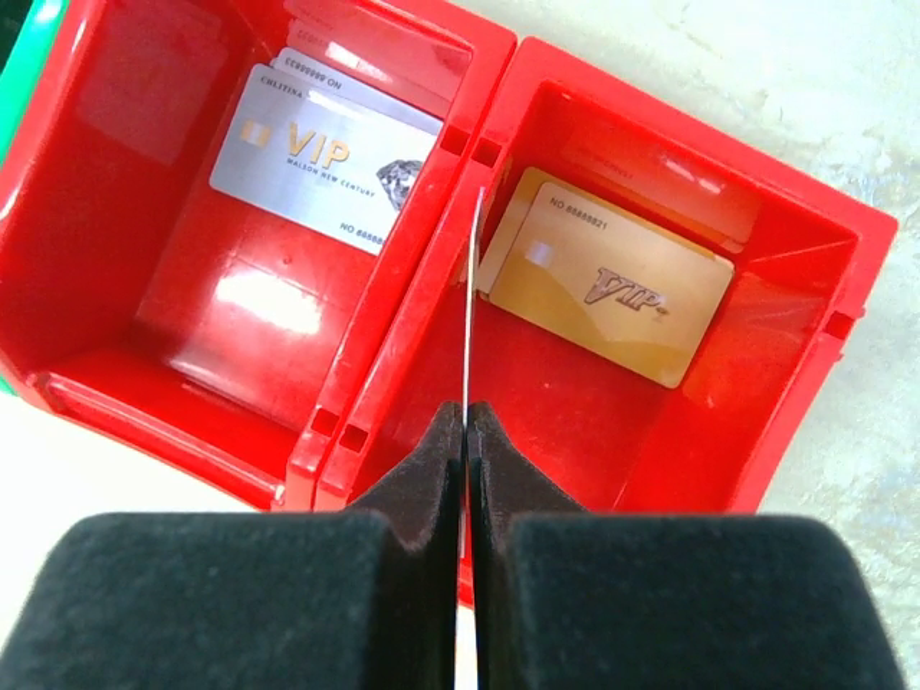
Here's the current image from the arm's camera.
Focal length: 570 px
sideways offset of the card located at 590,272 from fingertips:
5 centimetres right
depth of the card located at 590,272:
23 centimetres
